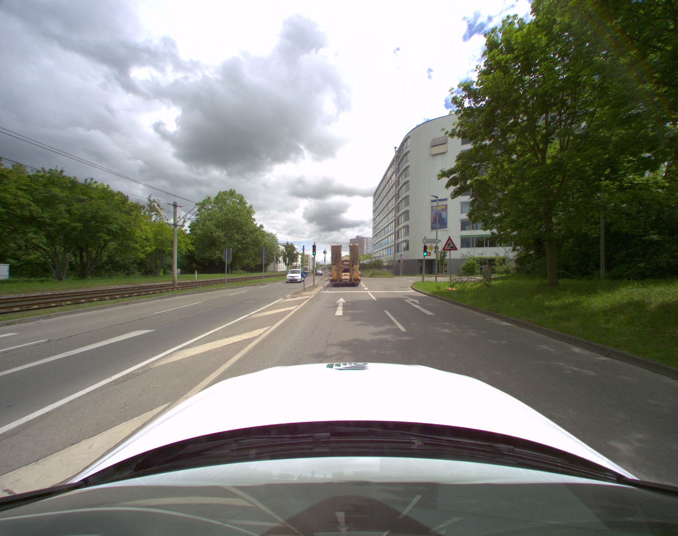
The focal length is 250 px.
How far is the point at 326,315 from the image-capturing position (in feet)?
27.3

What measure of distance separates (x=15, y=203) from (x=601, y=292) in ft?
93.6

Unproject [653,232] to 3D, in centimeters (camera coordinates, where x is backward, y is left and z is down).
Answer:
(-1237, -1510, -165)

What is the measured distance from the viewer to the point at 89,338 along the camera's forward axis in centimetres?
588

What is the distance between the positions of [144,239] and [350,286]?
2574 centimetres

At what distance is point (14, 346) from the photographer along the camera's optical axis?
5190mm

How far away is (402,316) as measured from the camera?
8016mm

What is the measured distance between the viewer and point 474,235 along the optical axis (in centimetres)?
4729

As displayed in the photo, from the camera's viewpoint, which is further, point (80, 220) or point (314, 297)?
point (80, 220)

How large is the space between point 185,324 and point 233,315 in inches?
62.1

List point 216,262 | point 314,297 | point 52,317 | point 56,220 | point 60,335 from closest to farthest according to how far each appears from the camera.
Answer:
point 60,335 → point 52,317 → point 314,297 → point 56,220 → point 216,262

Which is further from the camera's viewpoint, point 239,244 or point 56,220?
point 239,244

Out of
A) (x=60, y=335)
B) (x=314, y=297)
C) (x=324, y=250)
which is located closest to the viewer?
(x=60, y=335)

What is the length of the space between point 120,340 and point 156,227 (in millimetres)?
28420

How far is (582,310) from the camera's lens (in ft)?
21.1

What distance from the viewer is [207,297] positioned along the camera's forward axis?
14.0m

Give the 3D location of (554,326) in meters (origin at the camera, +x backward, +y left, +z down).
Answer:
(-5.70, -4.74, 1.33)

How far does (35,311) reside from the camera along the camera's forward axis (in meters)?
8.89

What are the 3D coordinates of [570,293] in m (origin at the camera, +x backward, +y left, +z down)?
(-8.15, -7.30, 0.85)

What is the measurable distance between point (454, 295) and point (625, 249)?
41.8 feet

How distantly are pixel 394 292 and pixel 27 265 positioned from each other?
46.2m

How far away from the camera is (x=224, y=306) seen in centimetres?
1075

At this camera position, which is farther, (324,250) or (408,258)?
(408,258)
